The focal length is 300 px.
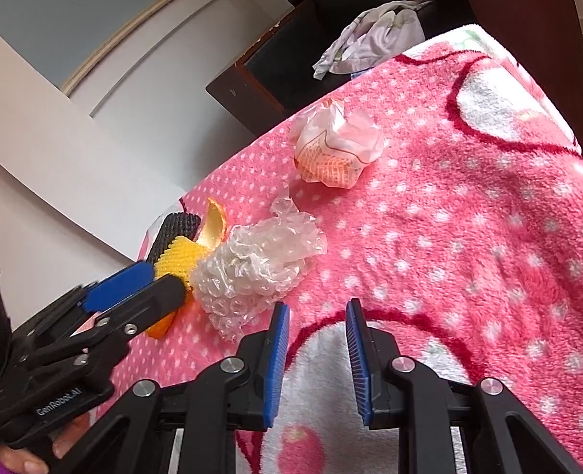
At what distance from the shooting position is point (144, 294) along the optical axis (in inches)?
5.29

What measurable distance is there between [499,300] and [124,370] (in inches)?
14.92

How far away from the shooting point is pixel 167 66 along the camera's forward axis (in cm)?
99.8

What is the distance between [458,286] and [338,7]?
1.03 m

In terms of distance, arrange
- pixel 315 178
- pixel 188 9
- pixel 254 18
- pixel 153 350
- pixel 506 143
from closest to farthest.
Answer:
pixel 506 143
pixel 315 178
pixel 153 350
pixel 188 9
pixel 254 18

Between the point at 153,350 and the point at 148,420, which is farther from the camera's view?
the point at 153,350

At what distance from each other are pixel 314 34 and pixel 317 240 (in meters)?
0.92

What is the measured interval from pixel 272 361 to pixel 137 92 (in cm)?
121.2

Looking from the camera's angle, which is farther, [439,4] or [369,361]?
[439,4]

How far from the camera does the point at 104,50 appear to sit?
764mm

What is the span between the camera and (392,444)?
8.9 centimetres

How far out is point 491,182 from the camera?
0.11 m

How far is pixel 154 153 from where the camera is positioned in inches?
40.84

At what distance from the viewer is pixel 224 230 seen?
0.26 metres

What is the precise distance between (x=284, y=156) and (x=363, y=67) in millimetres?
452

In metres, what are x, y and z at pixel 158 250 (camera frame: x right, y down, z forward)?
(-0.147, 0.015, 0.302)

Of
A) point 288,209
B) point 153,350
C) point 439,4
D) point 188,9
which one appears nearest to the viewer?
point 288,209

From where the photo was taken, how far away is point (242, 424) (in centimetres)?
6.8

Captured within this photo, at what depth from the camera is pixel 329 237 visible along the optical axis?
17.8 cm

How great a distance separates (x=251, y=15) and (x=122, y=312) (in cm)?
158.2

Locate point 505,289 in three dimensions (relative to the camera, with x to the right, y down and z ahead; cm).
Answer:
(8.2, 2.1, 9.0)

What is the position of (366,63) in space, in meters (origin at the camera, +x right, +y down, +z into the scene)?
(0.159, -0.383, 0.555)

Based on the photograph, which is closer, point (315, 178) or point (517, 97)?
point (517, 97)
